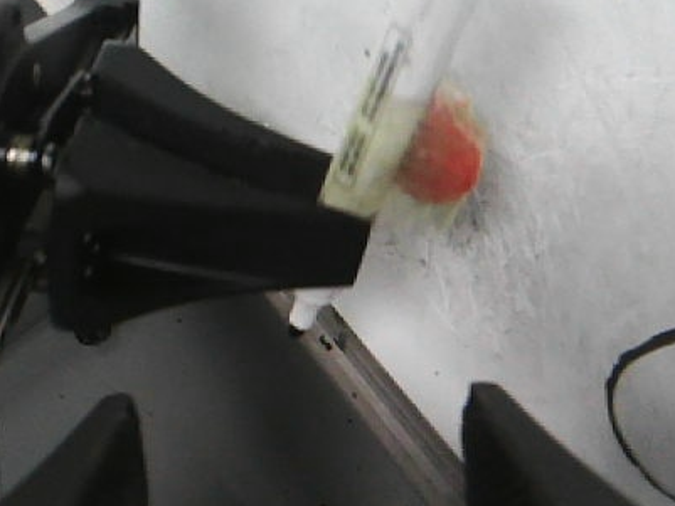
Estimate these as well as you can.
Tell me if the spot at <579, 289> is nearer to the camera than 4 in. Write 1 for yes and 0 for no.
0
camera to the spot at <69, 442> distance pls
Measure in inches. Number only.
3.8
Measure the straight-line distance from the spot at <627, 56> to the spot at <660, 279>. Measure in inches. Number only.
2.0
